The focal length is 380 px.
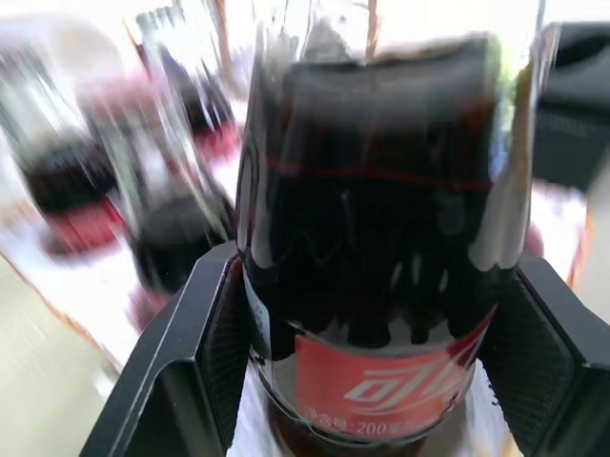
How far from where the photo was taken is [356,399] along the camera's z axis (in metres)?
0.065

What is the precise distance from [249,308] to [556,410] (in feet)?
0.179

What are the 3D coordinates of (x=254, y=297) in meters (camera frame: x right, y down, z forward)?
(-0.008, 0.013, 0.068)

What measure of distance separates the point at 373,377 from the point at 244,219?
3.4cm

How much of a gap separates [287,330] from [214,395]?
0.016m

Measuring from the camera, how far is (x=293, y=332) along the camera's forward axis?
0.063 meters

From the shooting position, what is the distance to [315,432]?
0.072m

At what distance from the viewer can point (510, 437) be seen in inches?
3.49

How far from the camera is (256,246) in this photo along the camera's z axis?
0.205 ft

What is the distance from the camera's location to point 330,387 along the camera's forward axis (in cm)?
6.5

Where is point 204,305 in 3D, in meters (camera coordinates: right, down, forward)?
(-0.017, 0.014, 0.066)

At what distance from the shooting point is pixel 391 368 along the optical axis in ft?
0.200

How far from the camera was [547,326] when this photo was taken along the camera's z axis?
6.2 centimetres

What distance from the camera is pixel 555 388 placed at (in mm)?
60

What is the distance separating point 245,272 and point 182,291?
12 millimetres

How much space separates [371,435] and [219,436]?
0.028 metres

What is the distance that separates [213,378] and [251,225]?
1.04 inches

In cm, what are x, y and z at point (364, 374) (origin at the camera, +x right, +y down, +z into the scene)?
(1.1, 2.4, 6.2)
